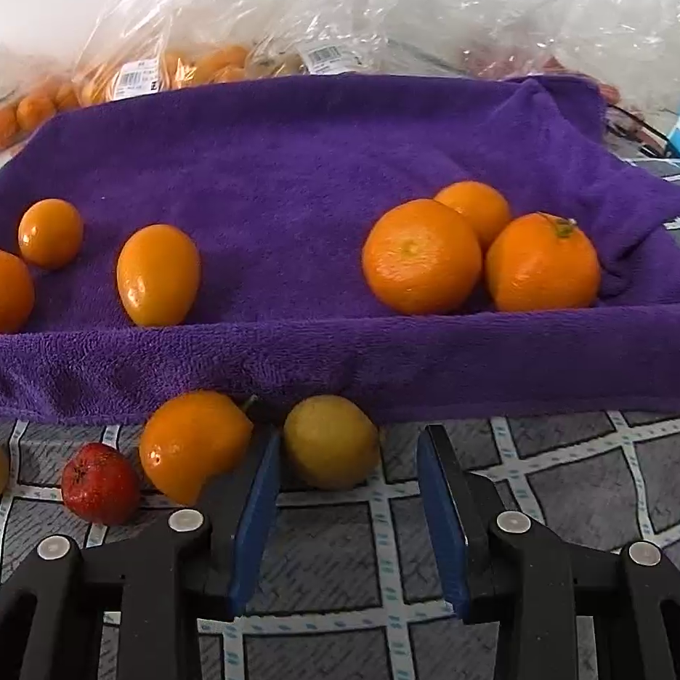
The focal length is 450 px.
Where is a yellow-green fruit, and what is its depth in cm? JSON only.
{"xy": [331, 439], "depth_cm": 11.0}
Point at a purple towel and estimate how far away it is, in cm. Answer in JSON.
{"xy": [278, 177], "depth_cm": 22.4}
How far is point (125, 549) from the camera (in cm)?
6.9
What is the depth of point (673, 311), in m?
0.12
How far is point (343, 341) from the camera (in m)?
0.11
